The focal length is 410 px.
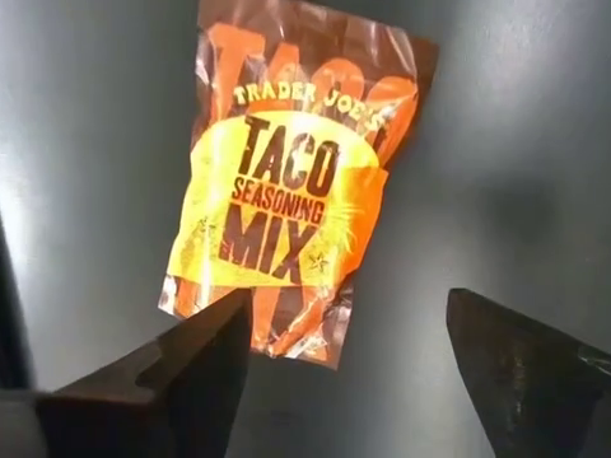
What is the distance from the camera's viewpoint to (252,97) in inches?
5.34

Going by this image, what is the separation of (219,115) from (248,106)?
1.1 centimetres

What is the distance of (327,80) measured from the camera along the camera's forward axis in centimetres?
13.0

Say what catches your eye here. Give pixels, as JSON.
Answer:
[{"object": "clear taco seasoning packet", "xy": [284, 178]}]

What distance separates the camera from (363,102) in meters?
0.130

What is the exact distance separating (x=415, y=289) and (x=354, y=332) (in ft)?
0.106

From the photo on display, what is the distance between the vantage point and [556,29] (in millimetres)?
122

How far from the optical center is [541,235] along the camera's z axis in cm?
14.5

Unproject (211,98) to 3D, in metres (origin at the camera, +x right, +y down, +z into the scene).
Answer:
(-0.032, -0.044, 0.141)

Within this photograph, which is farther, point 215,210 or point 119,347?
point 119,347

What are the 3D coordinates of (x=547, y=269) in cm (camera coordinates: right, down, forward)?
(8.9, 1.5, 14.9)

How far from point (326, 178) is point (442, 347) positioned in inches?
3.47

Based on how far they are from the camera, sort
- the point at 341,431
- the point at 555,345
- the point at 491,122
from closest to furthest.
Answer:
the point at 555,345 → the point at 491,122 → the point at 341,431

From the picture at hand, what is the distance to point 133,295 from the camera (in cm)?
18.3

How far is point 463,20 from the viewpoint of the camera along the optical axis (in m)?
0.125

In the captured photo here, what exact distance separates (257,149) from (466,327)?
8.5 centimetres

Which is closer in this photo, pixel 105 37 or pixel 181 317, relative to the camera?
pixel 105 37

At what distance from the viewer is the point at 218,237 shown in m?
0.149
